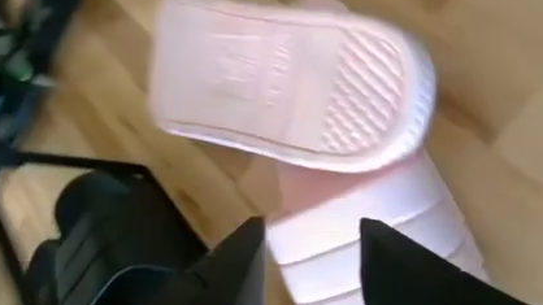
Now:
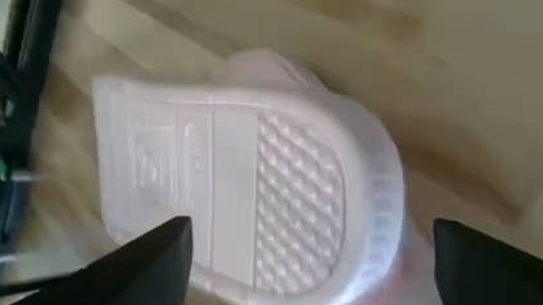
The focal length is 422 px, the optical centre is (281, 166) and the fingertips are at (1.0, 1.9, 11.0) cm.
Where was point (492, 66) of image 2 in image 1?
[496, 37]
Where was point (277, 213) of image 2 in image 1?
[347, 99]
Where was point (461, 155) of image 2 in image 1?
[462, 94]
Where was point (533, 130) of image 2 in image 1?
[514, 81]
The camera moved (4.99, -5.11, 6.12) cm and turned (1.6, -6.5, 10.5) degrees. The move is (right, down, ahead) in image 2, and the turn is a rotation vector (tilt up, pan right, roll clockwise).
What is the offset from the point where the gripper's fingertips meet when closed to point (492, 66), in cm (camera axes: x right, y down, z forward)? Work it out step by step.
In image 1: (496, 37)
Lens distortion: small
Corrected for the turn = (496, 37) rotated by (-1.6, 6.5, -10.5) degrees = (529, -1)
Shift in y = -1 - 66 = -67 px
Pixels from centre = -1 - 166 = -167 px
Depth = (focal length · move down - pixels from centre · move ahead) / shift = (422 · (-5.11) - (-167) · 6.12) / (-67) = (-2156.42 - (-1022.04)) / (-67) = -1134.38 / (-67) = 16.9 cm
Right of the camera = (x - centre x) · depth / focal length = (492 - 281) · 16.9 / 422 = 8.4 cm
Down from the camera = (y - centre y) · depth / focal length = (66 - 166) · 16.9 / 422 = -4.0 cm
From the fingertips = (right, down, depth) - fingertips = (8.4, -4.0, 16.9) - (1.0, 1.9, 11.0) = (7.4, -5.9, 5.9) cm
Is that point where the fingertips would close? no
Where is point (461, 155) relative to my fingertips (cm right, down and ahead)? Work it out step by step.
In image 1: (462, 94)
Lens distortion: small
Corrected for the turn = (462, 94) rotated by (-1.6, 6.5, -10.5) degrees = (504, 65)
Shift in y = 65 - 155 = -90 px
Pixels from centre = 65 - 166 = -101 px
Depth = (focal length · move down - pixels from centre · move ahead) / shift = (422 · (-5.11) - (-101) · 6.12) / (-90) = (-2156.42 - (-618.12)) / (-90) = -1538.3 / (-90) = 17.1 cm
Right of the camera = (x - centre x) · depth / focal length = (461 - 281) · 17.1 / 422 = 7.3 cm
Down from the camera = (y - centre y) · depth / focal length = (155 - 166) · 17.1 / 422 = -0.4 cm
From the fingertips = (right, down, depth) - fingertips = (7.3, -0.4, 17.1) - (1.0, 1.9, 11.0) = (6.3, -2.3, 6.1) cm
Is that point where the fingertips would close? no
